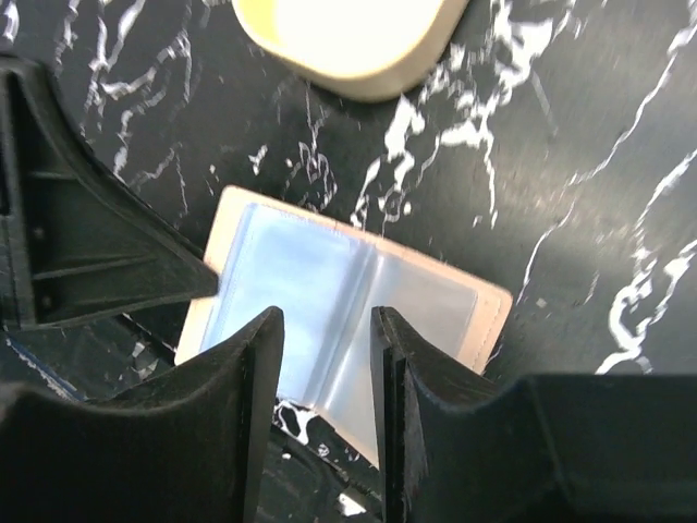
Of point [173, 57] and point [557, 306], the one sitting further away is point [173, 57].
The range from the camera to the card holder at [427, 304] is 21.2 cm.
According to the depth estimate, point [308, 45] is 22.8 cm from the camera.
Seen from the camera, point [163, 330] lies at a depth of 27.1 cm.
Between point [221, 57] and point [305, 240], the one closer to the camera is point [305, 240].
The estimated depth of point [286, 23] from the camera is 22.6 cm.
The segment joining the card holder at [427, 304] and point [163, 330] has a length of 16.9 cm.
